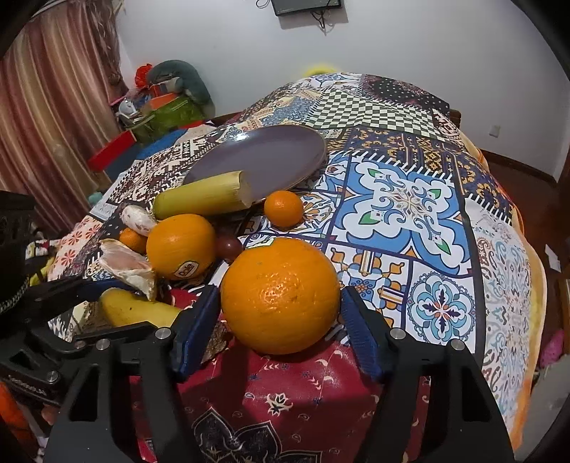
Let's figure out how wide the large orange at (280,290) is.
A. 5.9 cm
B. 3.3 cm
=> A
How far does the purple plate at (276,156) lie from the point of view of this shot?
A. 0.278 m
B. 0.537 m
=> A
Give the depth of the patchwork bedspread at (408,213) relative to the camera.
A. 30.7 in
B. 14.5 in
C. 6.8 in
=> C
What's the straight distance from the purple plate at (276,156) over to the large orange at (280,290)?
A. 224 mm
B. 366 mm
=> A
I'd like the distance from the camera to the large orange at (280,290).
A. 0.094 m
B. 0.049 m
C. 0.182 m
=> A
